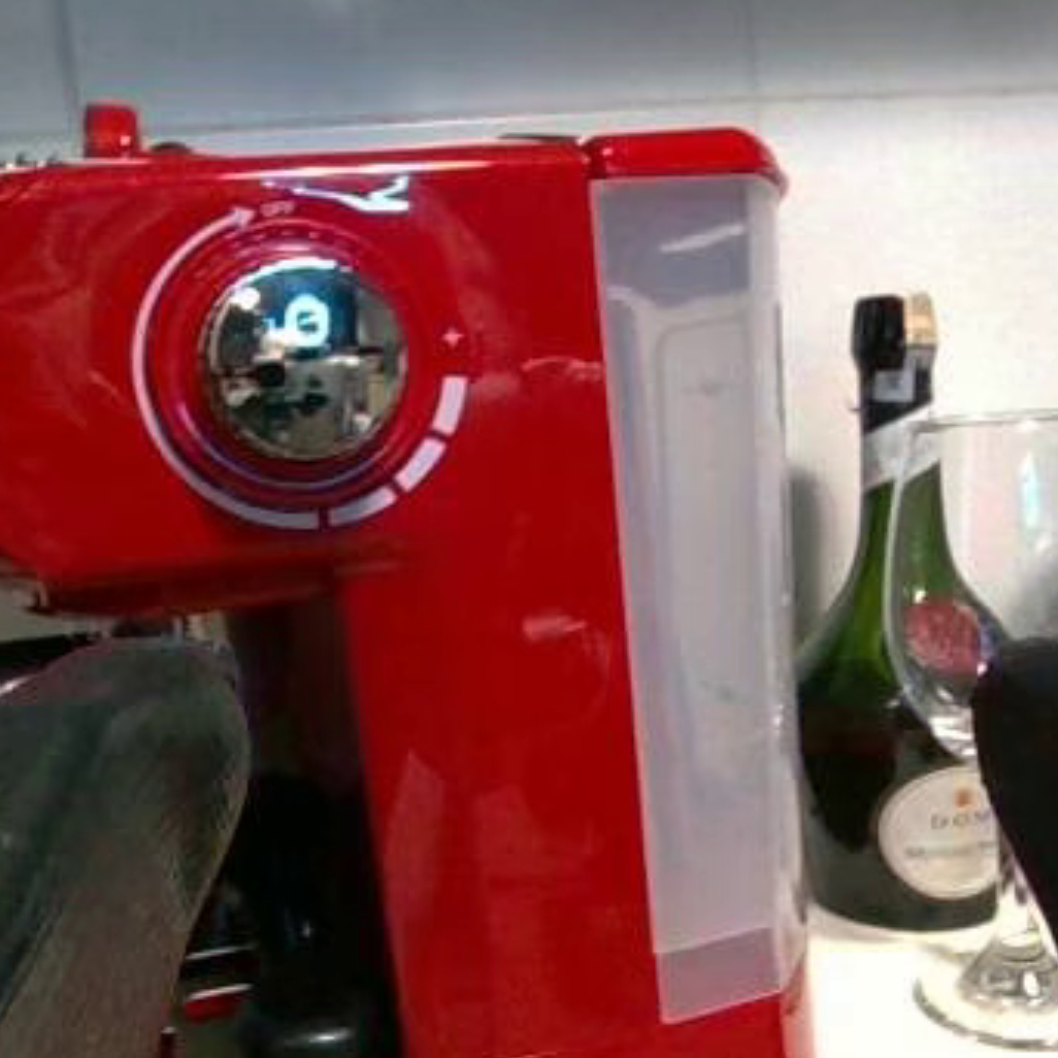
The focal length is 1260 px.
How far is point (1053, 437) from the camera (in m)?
0.389
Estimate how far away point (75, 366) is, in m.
0.262
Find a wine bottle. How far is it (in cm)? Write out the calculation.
Pixel: (895, 818)
Edge pixels: (874, 298), (904, 929)
Apparent size = sqrt((904 - 874)**2 + (929 - 298)**2) = 632 px
Physical size ~ 23.3 cm
Distance from the camera = focal length * physical size / apparent size = 1260 * 23.3 / 632 = 46.5 cm
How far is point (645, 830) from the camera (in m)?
0.309
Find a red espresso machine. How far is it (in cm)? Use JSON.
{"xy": [428, 416], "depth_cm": 28.0}
